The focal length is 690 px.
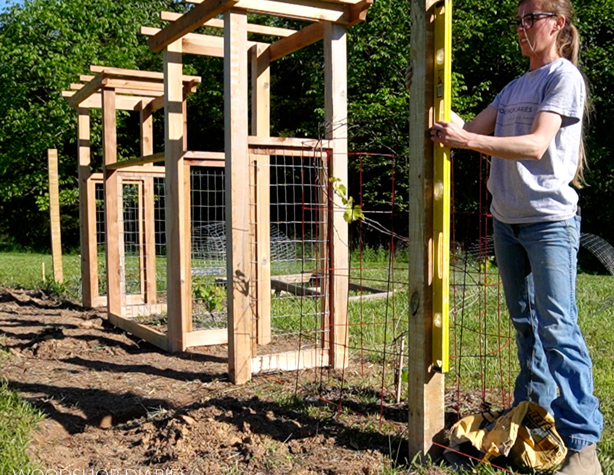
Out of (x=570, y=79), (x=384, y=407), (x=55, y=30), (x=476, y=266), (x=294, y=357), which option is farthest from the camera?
(x=55, y=30)

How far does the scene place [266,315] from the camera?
6172 mm

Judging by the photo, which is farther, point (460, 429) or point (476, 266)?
point (476, 266)

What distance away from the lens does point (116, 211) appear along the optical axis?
7285 mm

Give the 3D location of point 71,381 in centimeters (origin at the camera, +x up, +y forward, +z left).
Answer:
(-104, 494, 170)

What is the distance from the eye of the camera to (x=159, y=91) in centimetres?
773

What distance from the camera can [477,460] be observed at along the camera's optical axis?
3.04m

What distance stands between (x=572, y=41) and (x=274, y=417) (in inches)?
96.7

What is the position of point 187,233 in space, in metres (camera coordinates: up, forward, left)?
(0.03, 6.08, 1.06)

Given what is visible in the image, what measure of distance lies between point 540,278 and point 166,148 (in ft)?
12.1

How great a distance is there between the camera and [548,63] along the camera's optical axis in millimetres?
2965

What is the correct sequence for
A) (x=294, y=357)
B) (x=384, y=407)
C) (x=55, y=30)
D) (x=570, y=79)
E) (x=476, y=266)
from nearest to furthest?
(x=570, y=79), (x=384, y=407), (x=294, y=357), (x=476, y=266), (x=55, y=30)

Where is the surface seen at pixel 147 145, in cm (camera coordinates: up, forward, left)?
(105, 782, 181)

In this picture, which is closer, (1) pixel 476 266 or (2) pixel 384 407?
(2) pixel 384 407

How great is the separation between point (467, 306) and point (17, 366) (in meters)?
4.15

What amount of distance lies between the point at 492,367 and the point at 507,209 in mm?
2343

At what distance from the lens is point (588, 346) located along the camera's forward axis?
567 cm

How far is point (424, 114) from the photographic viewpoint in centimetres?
303

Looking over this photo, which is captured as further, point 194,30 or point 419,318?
point 194,30

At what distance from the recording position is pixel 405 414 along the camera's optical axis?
3.94 metres

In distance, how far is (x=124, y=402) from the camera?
4.43 metres

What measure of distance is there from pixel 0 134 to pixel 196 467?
1989 cm

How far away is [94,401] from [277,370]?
1.34m
